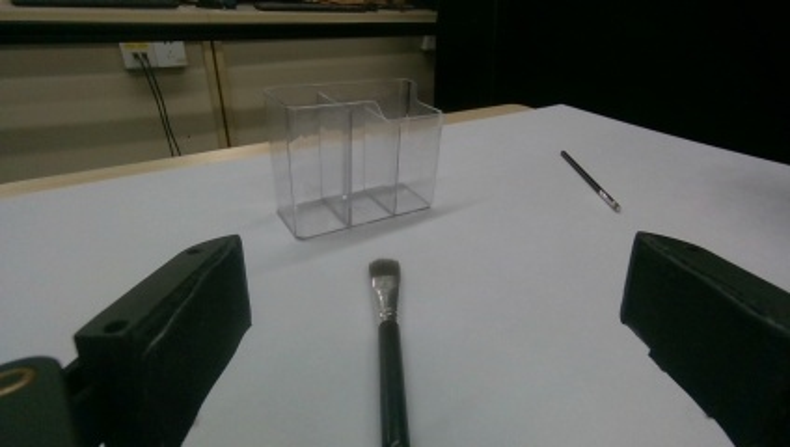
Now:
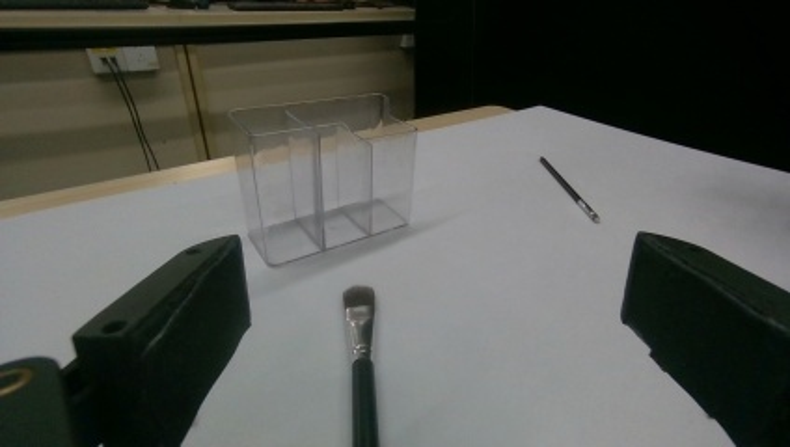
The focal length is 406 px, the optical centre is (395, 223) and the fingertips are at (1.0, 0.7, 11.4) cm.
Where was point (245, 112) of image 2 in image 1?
[279, 90]
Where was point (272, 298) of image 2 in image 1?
[299, 268]
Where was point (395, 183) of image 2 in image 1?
[420, 169]
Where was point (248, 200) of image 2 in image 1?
[279, 176]
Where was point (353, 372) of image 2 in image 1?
[379, 334]
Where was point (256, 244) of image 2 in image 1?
[284, 219]
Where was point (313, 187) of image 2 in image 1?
[342, 167]
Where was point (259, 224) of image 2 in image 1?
[290, 199]
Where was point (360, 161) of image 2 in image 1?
[387, 148]
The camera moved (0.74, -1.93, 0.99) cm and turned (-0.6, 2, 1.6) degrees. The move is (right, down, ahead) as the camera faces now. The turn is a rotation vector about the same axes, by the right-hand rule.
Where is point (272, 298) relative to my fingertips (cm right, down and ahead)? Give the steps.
In image 1: (299, 268)
Lens distortion: small
Without the rotation = (299, 268) rotated by (0.6, -2, -1.6) degrees = (285, 267)
Disparity in y = 267 − 298 = -31 px
Pixels from centre = 267 − 223 = 44 px
Depth = (focal length × move down − pixels from centre × move ahead) / disparity = (406 × (-1.93) − 44 × 0.99) / (-31) = (-783.58 − 43.56) / (-31) = -827.14 / (-31) = 26.7 cm
Right of the camera = (x − centre x) × depth / focal length = (272 − 395) × 26.7 / 406 = -8.1 cm
Down from the camera = (y − centre y) × depth / focal length = (298 − 223) × 26.7 / 406 = 4.9 cm
Offset = (right, down, depth) − fingertips = (-8.1, 4.9, 26.7) − (1.0, 0.7, 11.4) = (-9.1, 4.2, 15.3) cm
If I closed now, would that point be between the fingertips? no
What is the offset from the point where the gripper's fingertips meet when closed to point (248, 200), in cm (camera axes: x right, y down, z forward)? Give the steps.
In image 1: (279, 176)
Lens distortion: small
Without the rotation = (279, 176) rotated by (0.6, -2, -1.6) degrees = (262, 175)
Disparity in y = 175 − 200 = -25 px
Pixels from centre = 175 − 223 = -48 px
Depth = (focal length × move down − pixels from centre × move ahead) / disparity = (406 × (-1.93) − (-48) × 0.99) / (-25) = (-783.58 − (-47.52)) / (-25) = -736.06 / (-25) = 29.4 cm
Right of the camera = (x − centre x) × depth / focal length = (248 − 395) × 29.4 / 406 = -10.6 cm
Down from the camera = (y − centre y) × depth / focal length = (200 − 223) × 29.4 / 406 = -1.7 cm
Offset = (right, down, depth) − fingertips = (-10.6, -1.7, 29.4) − (1.0, 0.7, 11.4) = (-11.6, -2.4, 18.0) cm
If I closed now, would that point be between the fingertips? no
